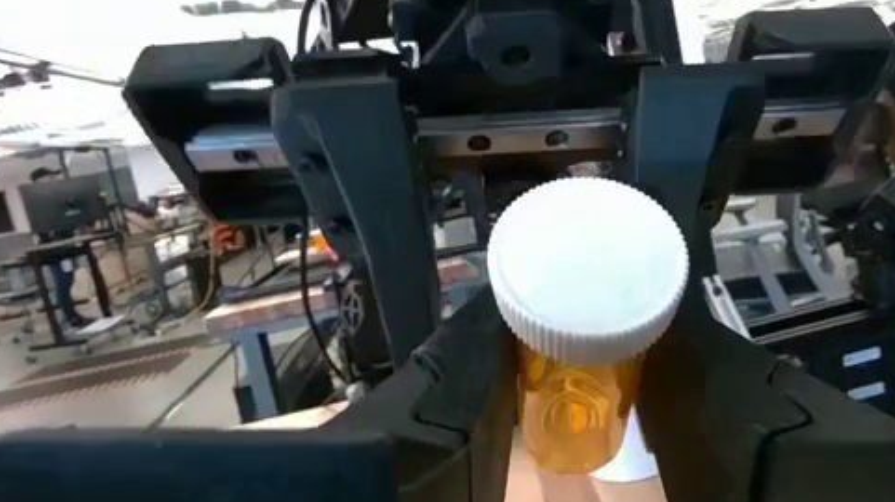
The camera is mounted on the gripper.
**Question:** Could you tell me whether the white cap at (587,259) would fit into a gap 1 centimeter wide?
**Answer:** No

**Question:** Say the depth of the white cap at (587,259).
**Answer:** 7.7 centimeters

